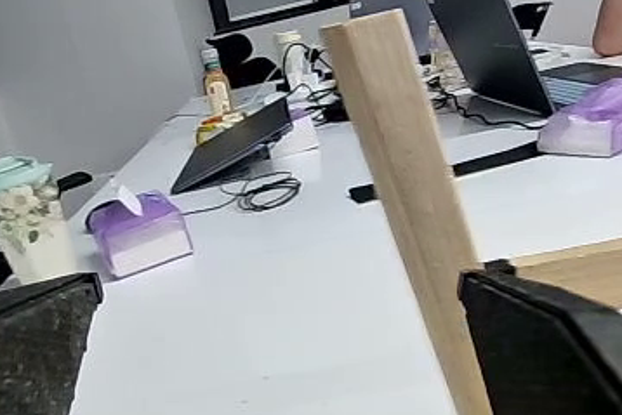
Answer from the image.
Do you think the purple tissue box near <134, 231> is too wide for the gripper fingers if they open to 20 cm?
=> No.
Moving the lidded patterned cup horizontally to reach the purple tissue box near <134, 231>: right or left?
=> Right.
